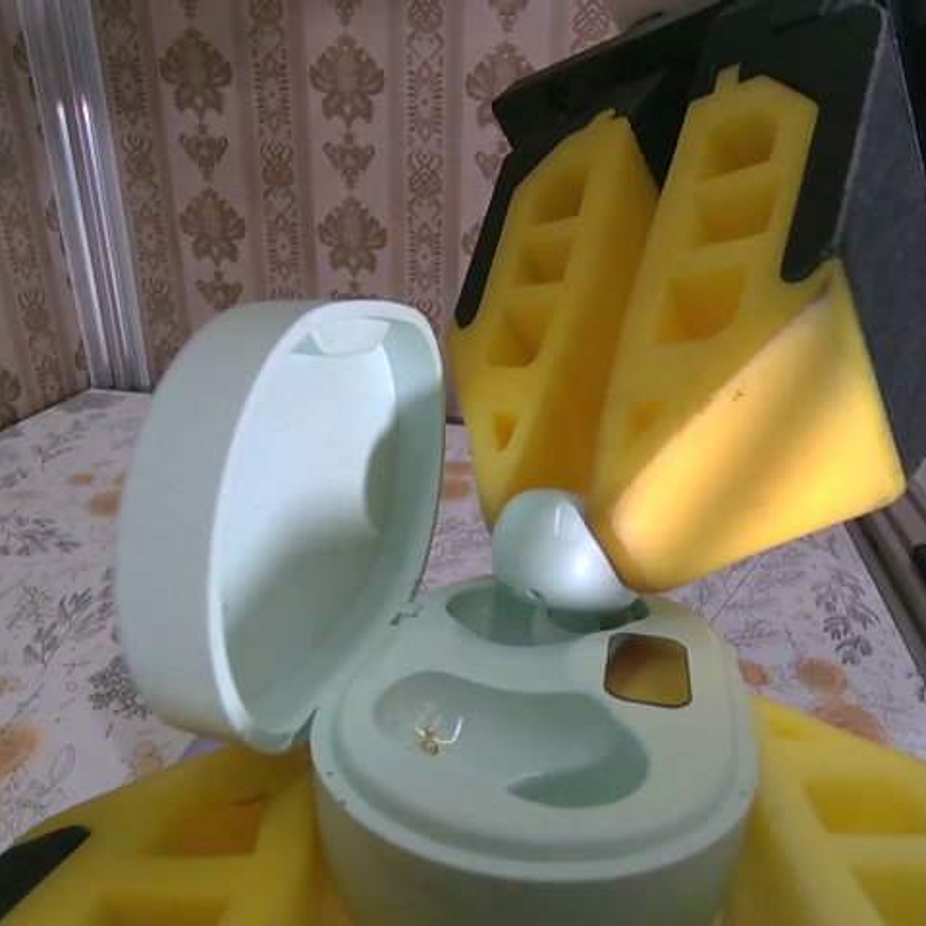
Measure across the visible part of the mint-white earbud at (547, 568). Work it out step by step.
Physical size ≈ 1.1 cm
Edges: (509, 591), (594, 541)
Apparent size = √((594 - 509)² + (591 - 541)²) = 99 px
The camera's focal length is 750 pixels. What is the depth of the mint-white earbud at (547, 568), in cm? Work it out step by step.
Depth = focal length · physical size / apparent size = 750 · 1.1 / 99 = 8.3 cm
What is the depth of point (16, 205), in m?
0.66
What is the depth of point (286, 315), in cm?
6.1
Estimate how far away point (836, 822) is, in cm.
6.7
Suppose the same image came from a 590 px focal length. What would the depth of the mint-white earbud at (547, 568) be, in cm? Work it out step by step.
Depth = focal length · physical size / apparent size = 590 · 1.1 / 99 = 6.6 cm
